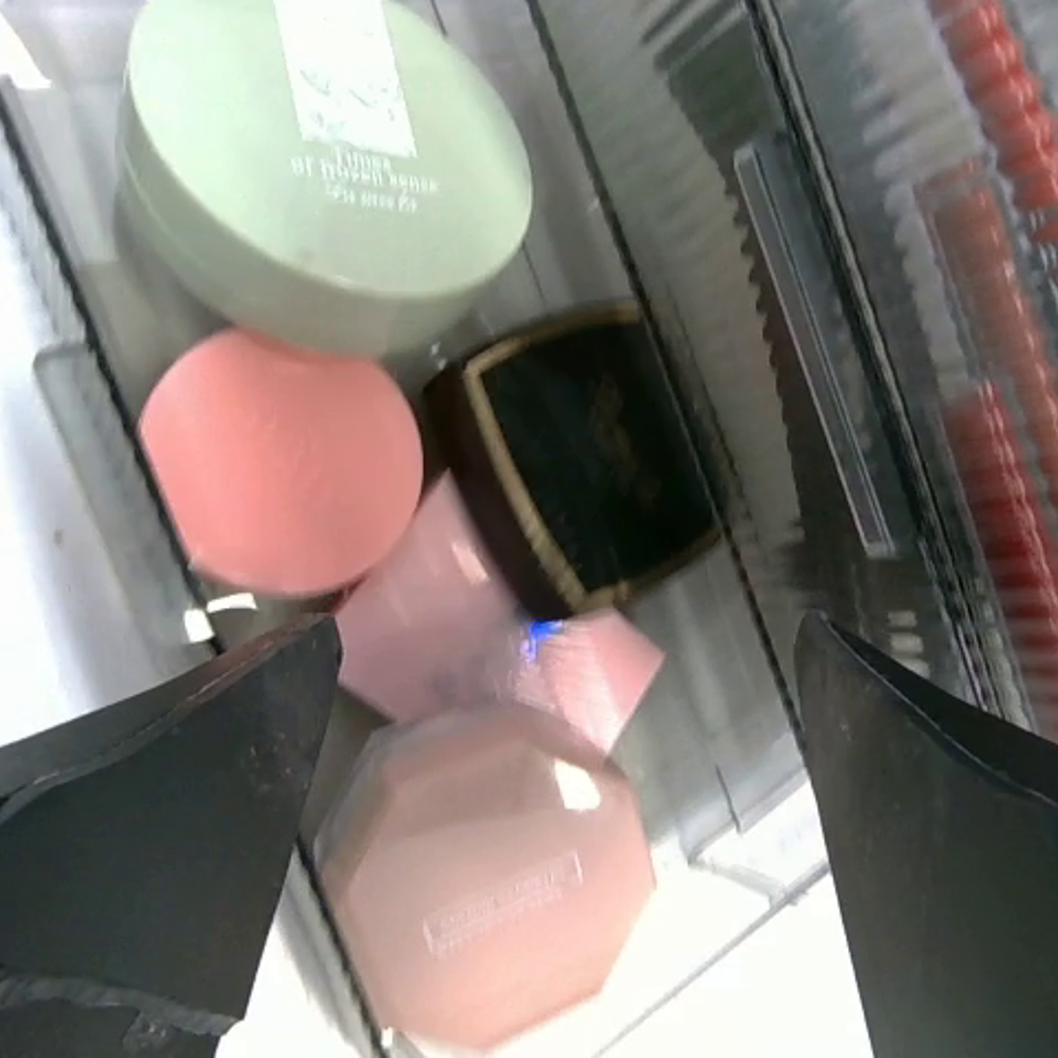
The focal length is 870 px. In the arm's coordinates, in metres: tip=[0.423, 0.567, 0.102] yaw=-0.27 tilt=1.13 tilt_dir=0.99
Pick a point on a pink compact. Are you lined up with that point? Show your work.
Pink compact: at (486, 907)
Where the gripper would land, going straight down: (450, 646)
Gap right in the picture ≈ -0.002 m
Gap up in the picture ≈ -0.050 m
Picture right, in the arm's axes = (cos(yaw), sin(yaw)) = (cos(-0.27), sin(-0.27)) = (0.964, -0.267)
Picture up, in the arm's axes = (-sin(yaw), cos(yaw)) = (0.267, 0.964)
Move = gap right × picture right + gap up × picture up = -0.002 × (0.964, -0.267) + (-0.050) × (0.267, 0.964) = (-0.015, -0.048) m
New position = tip + move = (0.423, 0.567) + (-0.015, -0.048) = (0.408, 0.519) m
Length of the move = √((-0.015)² + (-0.048)²) = 0.050 m
Lined up (within 0.02 m)? 0.050 ≥ 0.02, so no
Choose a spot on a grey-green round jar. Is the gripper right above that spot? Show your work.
Grey-green round jar: at (325, 166)
Where the gripper would land, going straight down: (450, 646)
Gap right in the picture ≈ -0.042 m
Gap up in the picture ≈ 0.083 m
Picture right, in the arm's axes = (cos(yaw), sin(yaw)) = (cos(-0.27), sin(-0.27)) = (0.964, -0.267)
Picture up, in the arm's axes = (-sin(yaw), cos(yaw)) = (0.267, 0.964)
Move = gap right × picture right + gap up × picture up = -0.042 × (0.964, -0.267) + 0.083 × (0.267, 0.964) = (-0.018, 0.091) m
New position = tip + move = (0.423, 0.567) + (-0.018, 0.091) = (0.405, 0.658) m
Length of the move = √((-0.018)² + 0.091²) = 0.093 m
Lined up (within 0.02 m)? 0.093 ≥ 0.02, so no
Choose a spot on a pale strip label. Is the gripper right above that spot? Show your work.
Pale strip label: at (349, 102)
Where the gripper would land, going straight down: (450, 646)
Gap right in the picture ≈ -0.038 m
Gap up in the picture ≈ 0.099 m
Picture right, in the arm's axes = (cos(yaw), sin(yaw)) = (cos(-0.27), sin(-0.27)) = (0.964, -0.267)
Picture up, in the arm's axes = (-sin(yaw), cos(yaw)) = (0.267, 0.964)
Move = gap right × picture right + gap up × picture up = -0.038 × (0.964, -0.267) + 0.099 × (0.267, 0.964) = (-0.010, 0.106) m
New position = tip + move = (0.423, 0.567) + (-0.010, 0.106) = (0.413, 0.673) m
Length of the move = √((-0.010)² + 0.106²) = 0.106 m
Lined up (within 0.02 m)? 0.106 ≥ 0.02, so no
